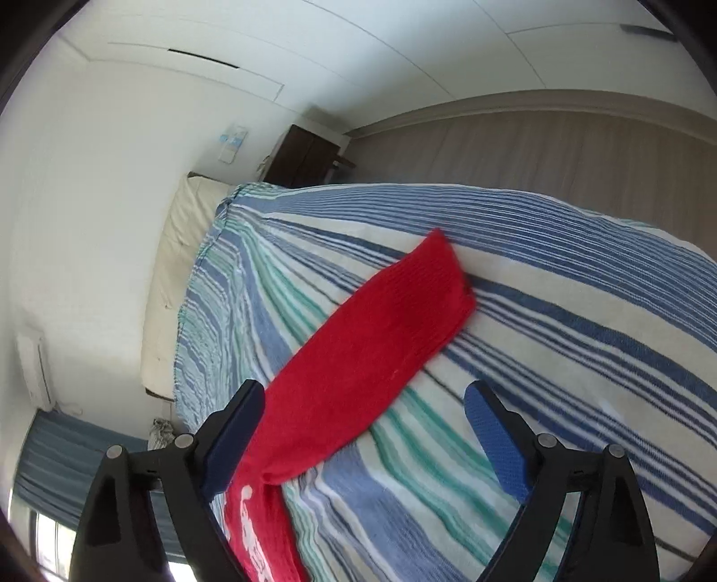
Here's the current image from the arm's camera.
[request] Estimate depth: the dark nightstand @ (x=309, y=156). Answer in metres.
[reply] 1.335 m.
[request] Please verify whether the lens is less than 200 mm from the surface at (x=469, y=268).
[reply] Yes.
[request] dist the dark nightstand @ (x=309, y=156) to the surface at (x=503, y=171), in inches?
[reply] 42.1 in.
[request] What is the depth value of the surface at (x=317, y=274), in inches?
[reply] 10.7 in.
